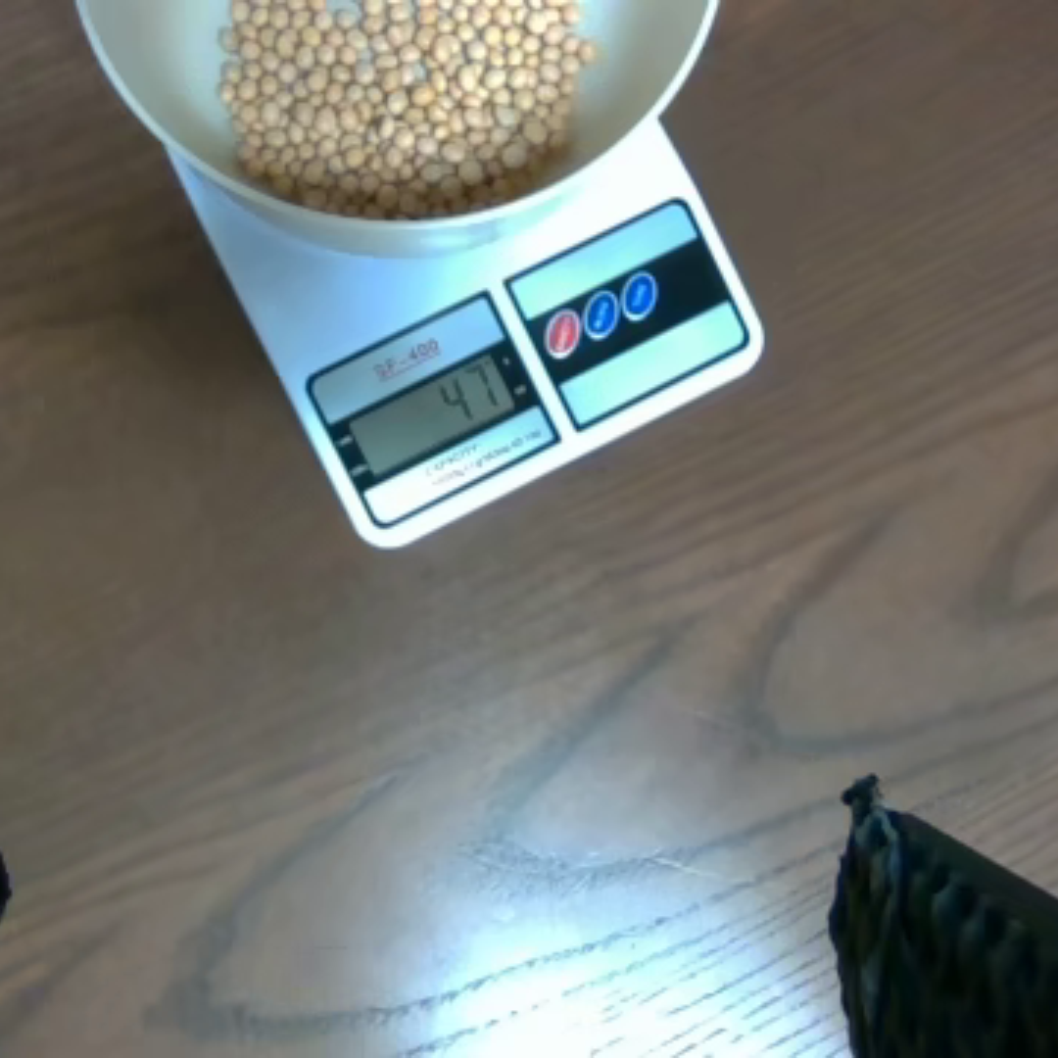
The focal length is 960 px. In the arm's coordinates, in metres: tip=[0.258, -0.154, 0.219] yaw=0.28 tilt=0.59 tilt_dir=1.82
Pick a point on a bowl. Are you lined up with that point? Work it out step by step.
Bowl: at (174, 63)
Spot straight below the gripper: (408, 718)
Error right in the picture ≈ -0.072 m
Error up in the picture ≈ 0.191 m
Picture right, in the arm's axes = (cos(yaw), sin(yaw)) = (cos(0.28), sin(0.28)) = (0.961, 0.276)
Picture up, in the arm's axes = (-sin(yaw), cos(yaw)) = (-0.276, 0.961)
Move = error right × picture right + error up × picture up = -0.072 × (0.961, 0.276) + 0.191 × (-0.276, 0.961) = (-0.122, 0.164) m
New position = tip + move = (0.258, -0.154) + (-0.122, 0.164) = (0.136, 0.010) m
Distance to move = √((-0.122)² + 0.164²) = 0.204 m
Lined up (within 0.02 m)? 0.204 ≥ 0.02, so no
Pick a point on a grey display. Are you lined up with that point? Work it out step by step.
Grey display: at (462, 398)
Spot straight below the gripper: (408, 718)
Error right in the picture ≈ 0.016 m
Error up in the picture ≈ 0.105 m
Picture right, in the arm's axes = (cos(yaw), sin(yaw)) = (cos(0.28), sin(0.28)) = (0.961, 0.276)
Picture up, in the arm's axes = (-sin(yaw), cos(yaw)) = (-0.276, 0.961)
Move = error right × picture right + error up × picture up = 0.016 × (0.961, 0.276) + 0.105 × (-0.276, 0.961) = (-0.014, 0.105) m
New position = tip + move = (0.258, -0.154) + (-0.014, 0.105) = (0.244, -0.049) m
Distance to move = √((-0.014)² + 0.105²) = 0.106 m
Lined up (within 0.02 m)? 0.106 ≥ 0.02, so no
